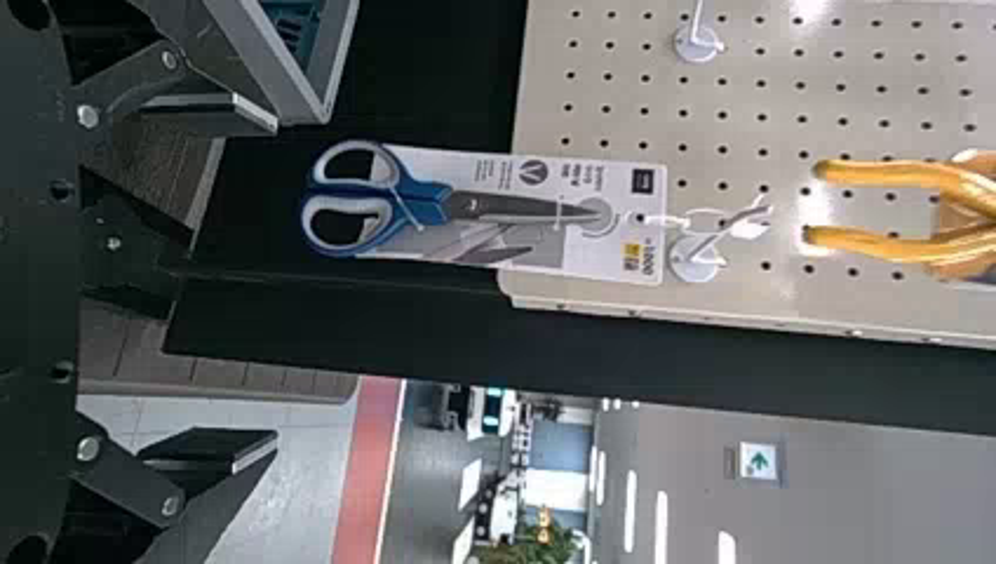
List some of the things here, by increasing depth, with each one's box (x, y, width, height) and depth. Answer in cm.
- orange handled tool: [803, 153, 193, 113], 26.7 cm
- blue handled scissors: [301, 141, 300, 117], 29.1 cm
- white pegboard hook: [667, 195, 106, 87], 35.0 cm
- beige pegboard: [500, 0, 496, 348], 38.4 cm
- white pegboard hook: [674, 0, 52, 63], 39.2 cm

